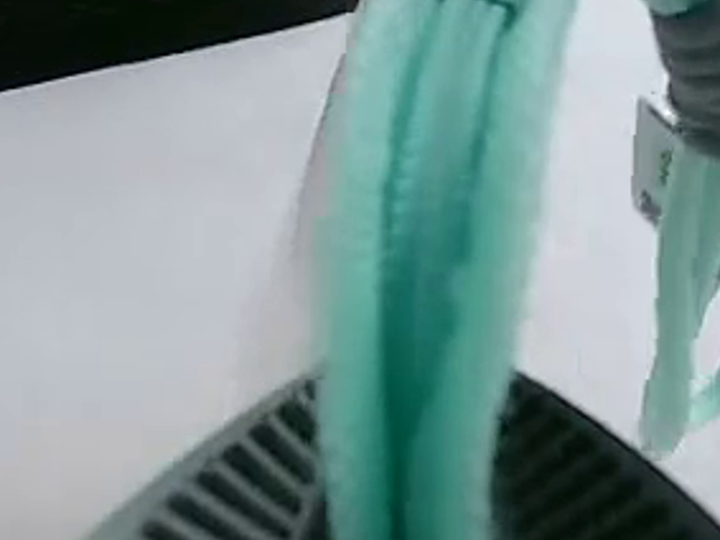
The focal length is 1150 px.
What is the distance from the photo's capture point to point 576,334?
338 mm

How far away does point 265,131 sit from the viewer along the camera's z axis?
1.433 ft

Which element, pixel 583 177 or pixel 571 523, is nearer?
pixel 571 523

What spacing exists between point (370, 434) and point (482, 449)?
0.033ft

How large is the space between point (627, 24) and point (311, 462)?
1.311 feet

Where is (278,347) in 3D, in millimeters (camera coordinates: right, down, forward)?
(-24, 23, 350)

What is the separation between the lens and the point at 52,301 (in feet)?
1.24

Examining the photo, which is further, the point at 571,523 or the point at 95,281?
the point at 95,281

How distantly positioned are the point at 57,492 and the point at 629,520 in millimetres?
246

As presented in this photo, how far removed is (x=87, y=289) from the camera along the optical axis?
1.247 feet

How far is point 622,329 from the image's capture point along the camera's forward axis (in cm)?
33.9

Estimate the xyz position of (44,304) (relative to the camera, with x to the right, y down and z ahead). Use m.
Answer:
(-0.099, 0.010, 0.378)

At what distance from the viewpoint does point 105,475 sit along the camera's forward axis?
0.32m

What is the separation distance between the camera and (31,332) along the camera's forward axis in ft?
1.21

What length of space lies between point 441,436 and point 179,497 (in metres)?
0.02

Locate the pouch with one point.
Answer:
[421, 215]

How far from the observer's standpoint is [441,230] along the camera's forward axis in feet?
0.34
